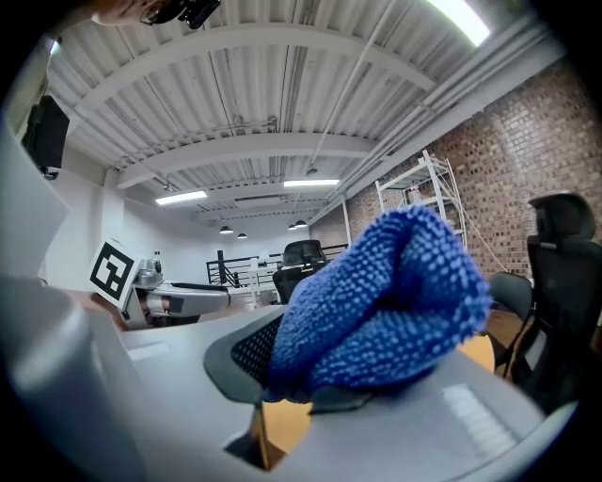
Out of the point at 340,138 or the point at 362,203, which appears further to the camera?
the point at 362,203

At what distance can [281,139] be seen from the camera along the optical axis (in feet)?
6.33

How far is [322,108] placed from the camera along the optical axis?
1576mm

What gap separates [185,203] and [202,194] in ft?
5.31

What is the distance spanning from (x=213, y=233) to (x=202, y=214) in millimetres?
781

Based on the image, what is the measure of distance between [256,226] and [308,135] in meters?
3.36

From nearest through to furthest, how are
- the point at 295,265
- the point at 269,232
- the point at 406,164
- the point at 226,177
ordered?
1. the point at 295,265
2. the point at 406,164
3. the point at 226,177
4. the point at 269,232

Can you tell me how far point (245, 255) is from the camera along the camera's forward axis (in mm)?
4549

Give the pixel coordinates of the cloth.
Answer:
[376, 302]

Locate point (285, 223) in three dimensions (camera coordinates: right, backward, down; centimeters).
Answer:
(-58.8, -481.9, -43.3)

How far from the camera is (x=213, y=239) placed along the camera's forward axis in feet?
14.44

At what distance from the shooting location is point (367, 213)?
330.9cm

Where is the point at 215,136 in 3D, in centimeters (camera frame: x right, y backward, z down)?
(-134.6, -173.3, -154.0)

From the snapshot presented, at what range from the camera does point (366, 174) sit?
305.7 cm

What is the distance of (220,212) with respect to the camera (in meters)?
4.41

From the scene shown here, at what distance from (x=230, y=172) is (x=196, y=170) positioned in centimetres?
75.0

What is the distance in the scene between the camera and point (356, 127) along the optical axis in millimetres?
1974

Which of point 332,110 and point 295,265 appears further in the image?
point 332,110
